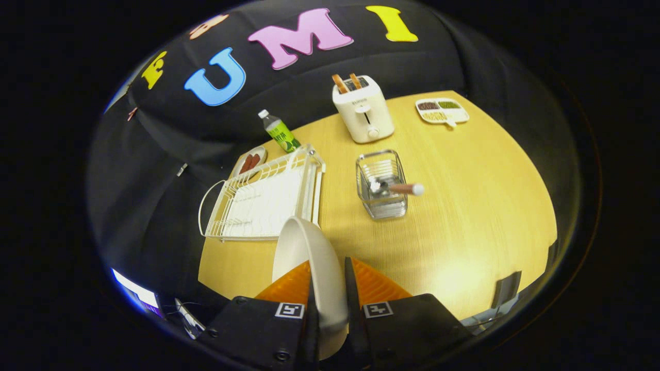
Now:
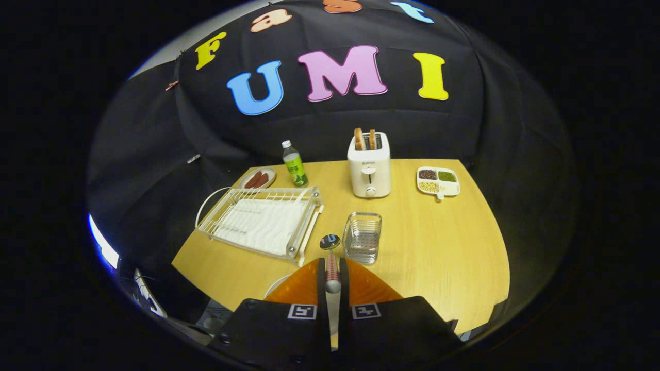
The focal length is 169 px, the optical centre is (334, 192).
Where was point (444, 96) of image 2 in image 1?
[414, 38]
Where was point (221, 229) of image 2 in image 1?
[228, 226]
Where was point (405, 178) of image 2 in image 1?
[404, 113]
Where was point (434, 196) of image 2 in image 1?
[444, 124]
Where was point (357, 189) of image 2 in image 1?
[357, 135]
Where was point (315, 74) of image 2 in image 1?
[272, 45]
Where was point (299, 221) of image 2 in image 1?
[301, 188]
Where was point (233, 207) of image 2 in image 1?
[232, 200]
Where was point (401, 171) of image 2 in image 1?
[398, 108]
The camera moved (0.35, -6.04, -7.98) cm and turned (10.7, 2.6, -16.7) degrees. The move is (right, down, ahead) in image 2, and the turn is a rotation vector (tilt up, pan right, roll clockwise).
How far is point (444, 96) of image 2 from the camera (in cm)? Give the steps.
In image 1: (414, 38)
Lens distortion: too large to triangulate
Estimated depth ≈ 54.4 cm
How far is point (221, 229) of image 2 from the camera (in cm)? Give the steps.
In image 1: (228, 226)
Lens distortion: too large to triangulate
Estimated depth ≈ 56.8 cm
